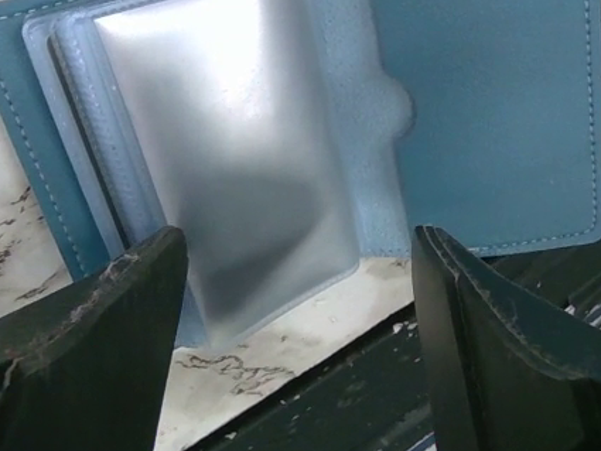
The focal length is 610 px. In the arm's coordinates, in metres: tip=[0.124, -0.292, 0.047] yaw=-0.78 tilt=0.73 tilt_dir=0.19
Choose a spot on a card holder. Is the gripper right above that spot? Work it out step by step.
Card holder: at (491, 85)
Where the gripper would land: (272, 215)
Gap right in the picture ≈ 0.059 m
Gap up in the picture ≈ 0.033 m
Picture right, in the arm's axes = (cos(yaw), sin(yaw)) = (cos(-0.78), sin(-0.78)) = (0.711, -0.703)
Picture up, in the arm's axes = (-sin(yaw), cos(yaw)) = (0.703, 0.711)
Move = gap right × picture right + gap up × picture up = 0.059 × (0.711, -0.703) + 0.033 × (0.703, 0.711) = (0.065, -0.018) m
Goal = tip + move = (0.124, -0.292) + (0.065, -0.018) = (0.189, -0.310) m
Length of the move = √(0.065² + (-0.018)²) = 0.067 m
Lined up (within 0.02 m)? 0.067 ≥ 0.02, so no
